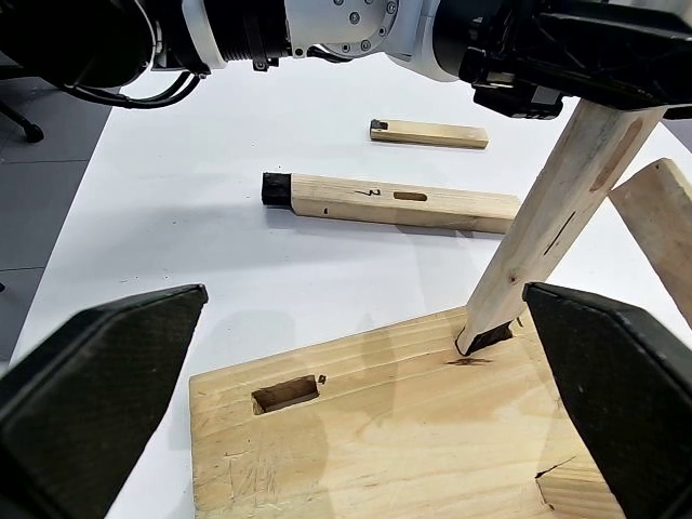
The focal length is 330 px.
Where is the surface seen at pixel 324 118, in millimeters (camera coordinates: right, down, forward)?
(-39, -185, 387)

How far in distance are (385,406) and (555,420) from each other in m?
0.10

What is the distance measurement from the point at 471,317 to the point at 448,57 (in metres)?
0.15

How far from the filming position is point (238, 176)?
12.64 inches

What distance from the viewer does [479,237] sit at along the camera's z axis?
310 mm

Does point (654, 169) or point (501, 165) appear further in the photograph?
point (501, 165)

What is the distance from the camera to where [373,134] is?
36.9cm

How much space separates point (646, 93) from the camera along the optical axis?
9.7 cm

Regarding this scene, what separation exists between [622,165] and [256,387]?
21.3 cm

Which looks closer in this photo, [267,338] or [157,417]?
[157,417]

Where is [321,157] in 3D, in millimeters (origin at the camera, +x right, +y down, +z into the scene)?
(-39, -126, 349)

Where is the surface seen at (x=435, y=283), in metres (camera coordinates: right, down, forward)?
(0.065, 0.007, 0.277)

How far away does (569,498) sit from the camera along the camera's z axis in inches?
6.29

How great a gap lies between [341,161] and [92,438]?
32.9cm

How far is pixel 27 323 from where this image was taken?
0.736 feet

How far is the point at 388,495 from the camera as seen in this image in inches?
6.59

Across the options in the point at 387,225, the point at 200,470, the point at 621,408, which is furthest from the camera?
the point at 387,225

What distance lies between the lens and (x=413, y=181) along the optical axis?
1.124 feet

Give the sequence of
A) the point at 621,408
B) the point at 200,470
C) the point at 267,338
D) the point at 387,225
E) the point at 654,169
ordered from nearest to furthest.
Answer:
1. the point at 621,408
2. the point at 654,169
3. the point at 200,470
4. the point at 267,338
5. the point at 387,225

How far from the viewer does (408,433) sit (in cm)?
18.5

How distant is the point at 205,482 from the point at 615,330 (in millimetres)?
184

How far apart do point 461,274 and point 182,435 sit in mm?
235

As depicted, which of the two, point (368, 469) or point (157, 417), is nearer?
point (157, 417)
